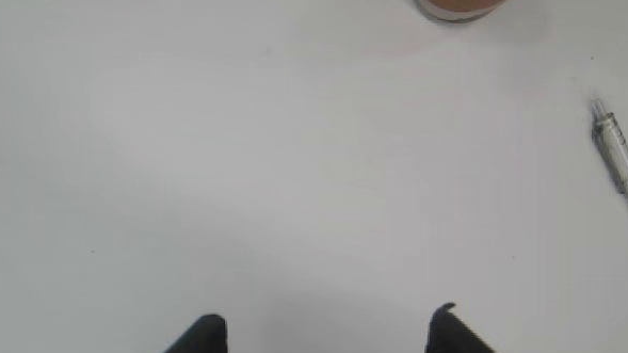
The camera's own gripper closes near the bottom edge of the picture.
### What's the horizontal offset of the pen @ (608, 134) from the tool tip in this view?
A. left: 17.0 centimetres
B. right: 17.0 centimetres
B

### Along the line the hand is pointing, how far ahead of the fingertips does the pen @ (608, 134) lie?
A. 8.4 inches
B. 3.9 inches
A

